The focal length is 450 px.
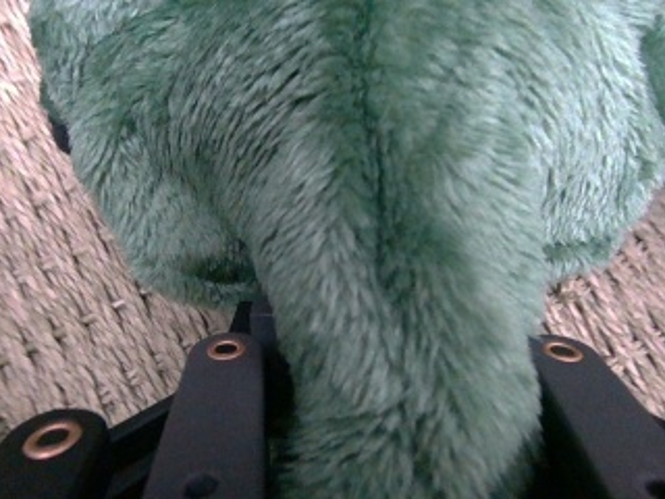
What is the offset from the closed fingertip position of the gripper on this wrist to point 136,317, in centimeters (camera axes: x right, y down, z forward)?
(-7.7, 1.6, 4.3)

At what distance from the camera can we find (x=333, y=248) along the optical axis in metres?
0.068

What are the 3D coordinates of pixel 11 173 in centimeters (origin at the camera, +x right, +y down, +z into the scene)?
(-12.0, -2.8, 16.6)

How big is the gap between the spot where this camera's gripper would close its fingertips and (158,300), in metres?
0.083

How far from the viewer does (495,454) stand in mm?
61

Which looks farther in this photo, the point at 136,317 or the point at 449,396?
the point at 136,317

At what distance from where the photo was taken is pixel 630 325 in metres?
0.162

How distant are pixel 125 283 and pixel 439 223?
0.129 metres

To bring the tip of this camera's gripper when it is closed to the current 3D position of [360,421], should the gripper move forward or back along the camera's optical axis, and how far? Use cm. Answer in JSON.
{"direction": "back", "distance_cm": 5.0}

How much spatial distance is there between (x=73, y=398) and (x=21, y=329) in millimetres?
31

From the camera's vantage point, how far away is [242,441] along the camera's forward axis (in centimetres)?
5.7

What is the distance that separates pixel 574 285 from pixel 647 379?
4.0cm

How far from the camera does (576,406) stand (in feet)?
0.207

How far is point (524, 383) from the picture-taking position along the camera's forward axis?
64 mm

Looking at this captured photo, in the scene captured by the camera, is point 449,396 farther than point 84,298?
No

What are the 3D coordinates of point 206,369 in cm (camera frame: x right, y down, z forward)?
(-2.0, 1.9, 7.1)

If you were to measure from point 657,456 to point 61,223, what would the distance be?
17.9cm

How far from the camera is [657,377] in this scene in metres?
0.159

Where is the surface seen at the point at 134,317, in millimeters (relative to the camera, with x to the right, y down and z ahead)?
(-69, 24, 156)

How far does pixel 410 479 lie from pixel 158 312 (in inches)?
4.72

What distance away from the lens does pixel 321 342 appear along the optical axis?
0.222 ft

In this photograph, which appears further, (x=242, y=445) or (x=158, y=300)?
(x=158, y=300)

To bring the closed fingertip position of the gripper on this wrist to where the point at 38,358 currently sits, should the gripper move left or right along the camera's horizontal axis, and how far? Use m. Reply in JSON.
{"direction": "left", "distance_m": 0.109}

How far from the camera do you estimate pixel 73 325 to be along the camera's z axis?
0.155m

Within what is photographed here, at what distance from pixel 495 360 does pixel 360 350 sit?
1.9cm
